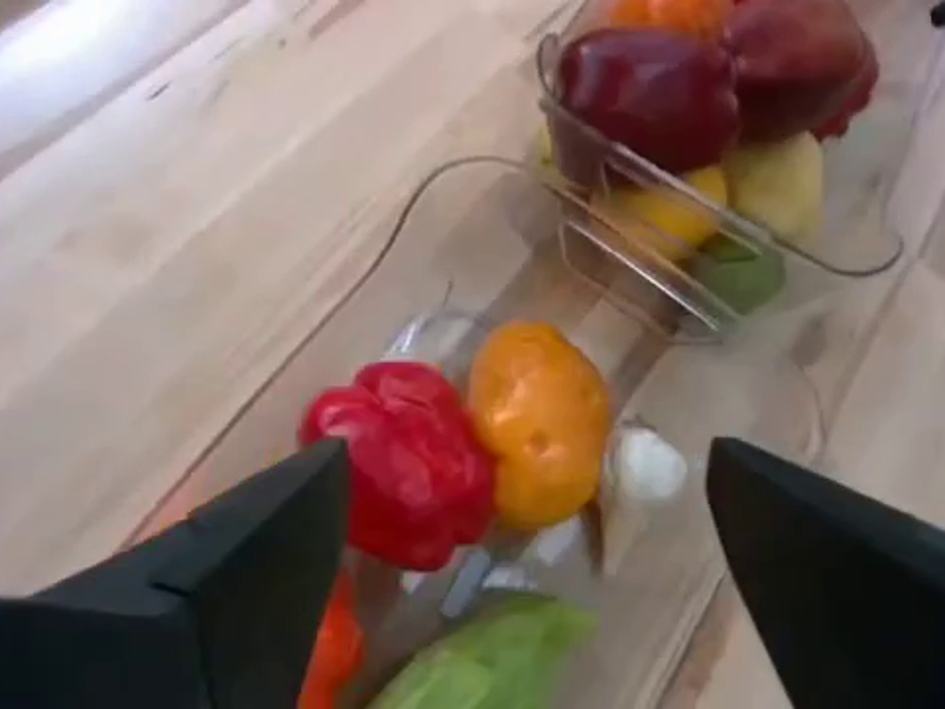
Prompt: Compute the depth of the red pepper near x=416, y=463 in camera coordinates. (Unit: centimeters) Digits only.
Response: 22.7

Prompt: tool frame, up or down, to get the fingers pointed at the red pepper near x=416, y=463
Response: down

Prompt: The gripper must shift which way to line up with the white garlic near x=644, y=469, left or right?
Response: right

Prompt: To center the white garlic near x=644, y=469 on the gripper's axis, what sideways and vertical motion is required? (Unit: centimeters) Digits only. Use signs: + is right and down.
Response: (6.1, 8.4)

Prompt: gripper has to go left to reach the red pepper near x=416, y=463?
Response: Yes.

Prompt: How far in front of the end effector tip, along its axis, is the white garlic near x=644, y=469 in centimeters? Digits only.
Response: 14.8

